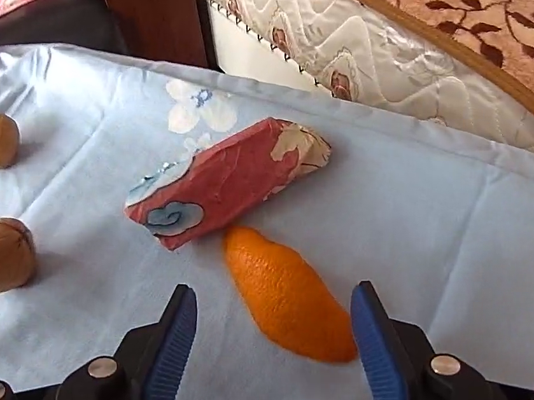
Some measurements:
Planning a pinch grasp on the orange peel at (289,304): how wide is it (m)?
approximately 0.030 meters
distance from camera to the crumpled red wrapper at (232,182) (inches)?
approximately 6.5 inches
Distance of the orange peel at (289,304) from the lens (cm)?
approximately 13.4 centimeters
